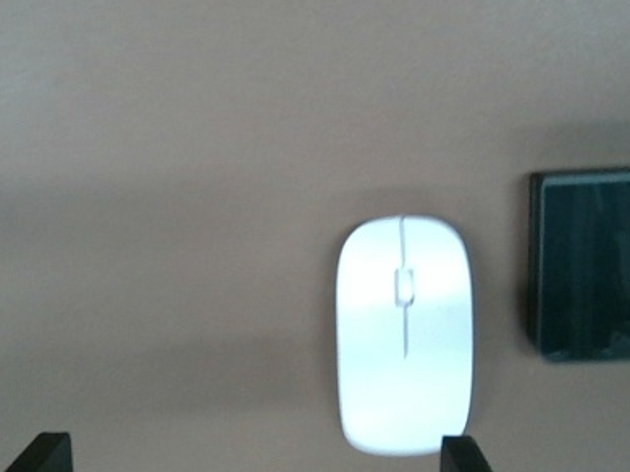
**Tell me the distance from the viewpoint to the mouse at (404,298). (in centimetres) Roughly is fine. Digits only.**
26

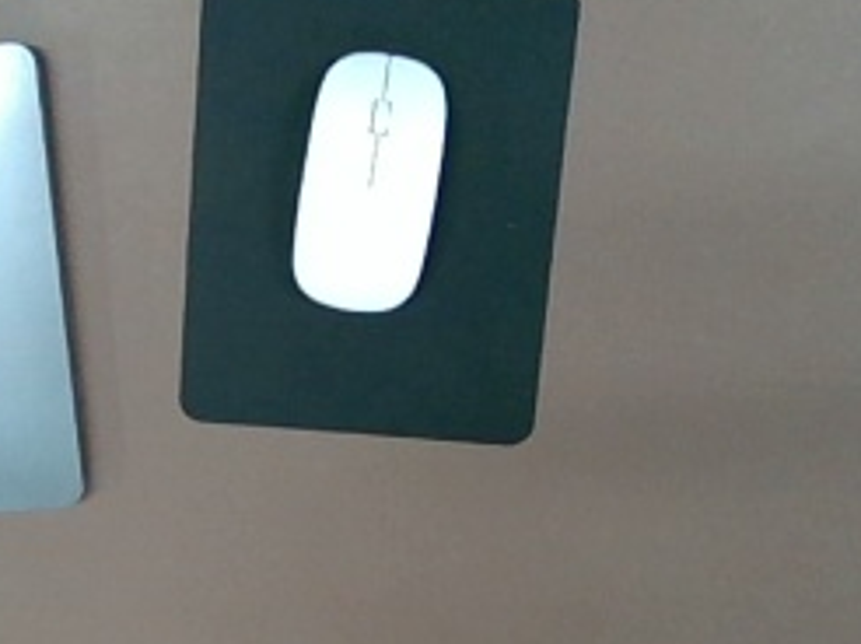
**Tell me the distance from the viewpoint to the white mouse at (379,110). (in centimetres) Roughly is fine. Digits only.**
58

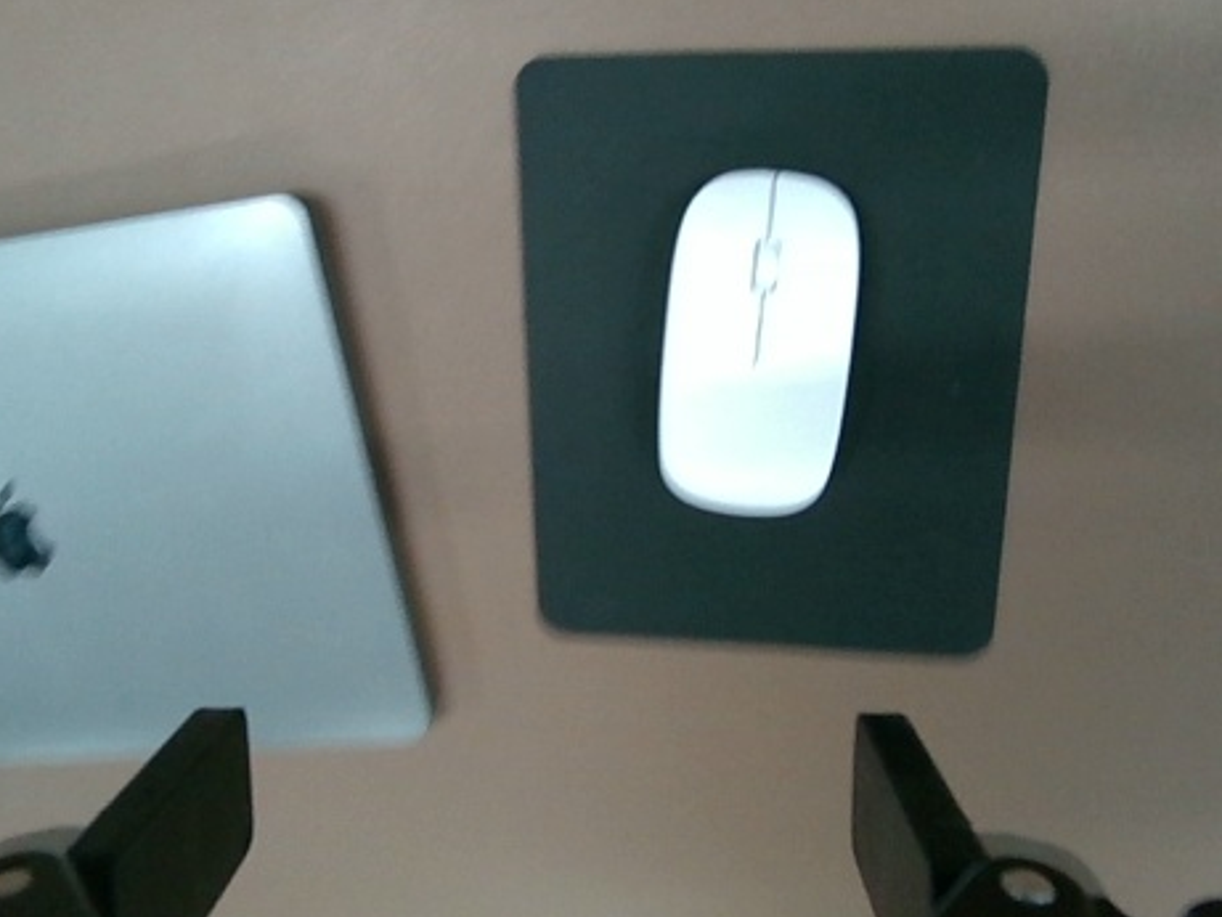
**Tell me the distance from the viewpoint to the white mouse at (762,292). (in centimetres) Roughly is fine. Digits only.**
31

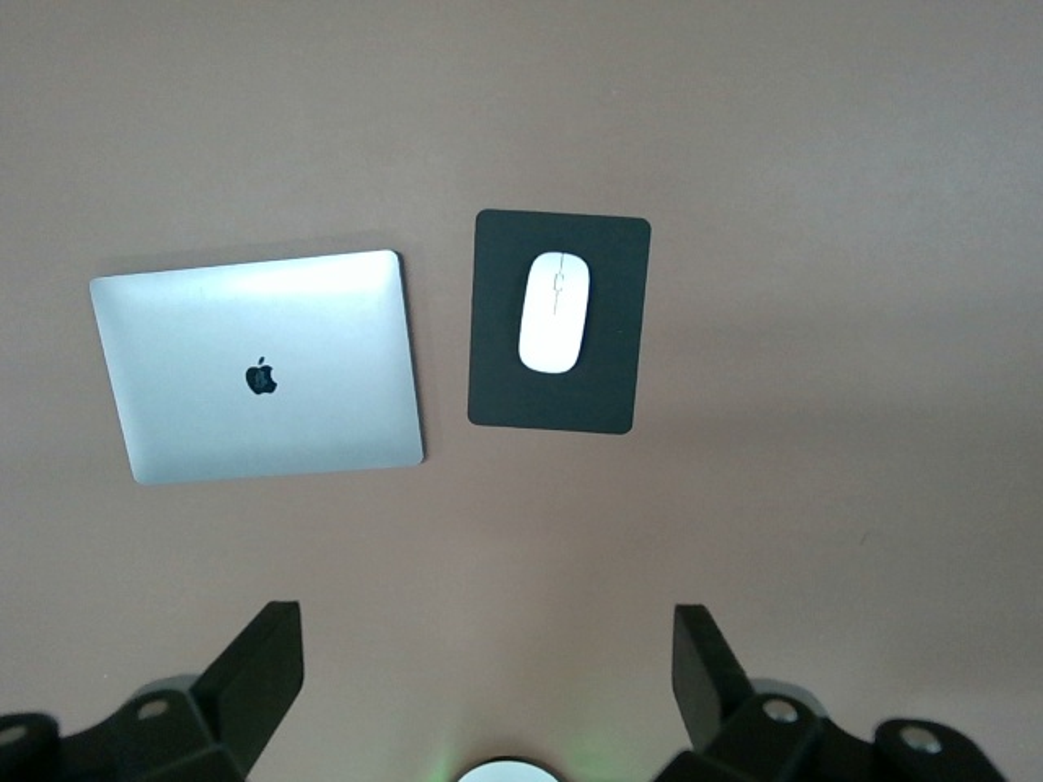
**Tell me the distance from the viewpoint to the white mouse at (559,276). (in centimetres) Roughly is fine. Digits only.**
58

